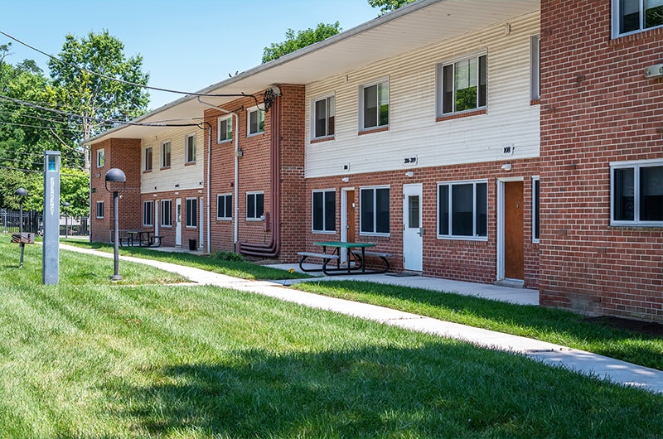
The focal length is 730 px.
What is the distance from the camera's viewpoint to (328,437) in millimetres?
4980

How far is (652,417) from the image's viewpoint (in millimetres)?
5484

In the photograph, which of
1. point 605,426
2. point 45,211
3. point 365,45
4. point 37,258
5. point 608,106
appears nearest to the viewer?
point 605,426

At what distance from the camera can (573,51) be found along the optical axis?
1150 cm

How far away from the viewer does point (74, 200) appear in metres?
51.7

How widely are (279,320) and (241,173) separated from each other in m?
16.2

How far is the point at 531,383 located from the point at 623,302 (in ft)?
16.3

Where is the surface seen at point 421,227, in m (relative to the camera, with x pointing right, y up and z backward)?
(2.16, -0.19, -17.62)

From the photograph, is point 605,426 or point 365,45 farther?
point 365,45

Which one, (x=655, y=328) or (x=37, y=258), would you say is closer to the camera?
(x=655, y=328)

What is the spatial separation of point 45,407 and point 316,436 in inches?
88.7

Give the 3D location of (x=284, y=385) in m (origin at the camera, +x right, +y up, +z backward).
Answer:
(-0.41, -1.44, -6.35)

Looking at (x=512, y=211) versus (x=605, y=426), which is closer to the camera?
(x=605, y=426)

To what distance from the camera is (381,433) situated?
5.07m

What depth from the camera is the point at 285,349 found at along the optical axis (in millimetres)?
7934

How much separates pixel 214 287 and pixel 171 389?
8.29 meters

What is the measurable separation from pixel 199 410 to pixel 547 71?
28.6 ft

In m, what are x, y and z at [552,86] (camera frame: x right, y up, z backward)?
(3.57, 2.15, -11.86)

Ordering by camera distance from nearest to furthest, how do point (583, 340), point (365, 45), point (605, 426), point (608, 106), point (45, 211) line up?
point (605, 426)
point (583, 340)
point (608, 106)
point (45, 211)
point (365, 45)

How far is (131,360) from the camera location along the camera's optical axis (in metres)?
7.37

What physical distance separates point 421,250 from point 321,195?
209 inches

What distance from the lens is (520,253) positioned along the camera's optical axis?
15117 millimetres

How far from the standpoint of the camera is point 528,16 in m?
14.6
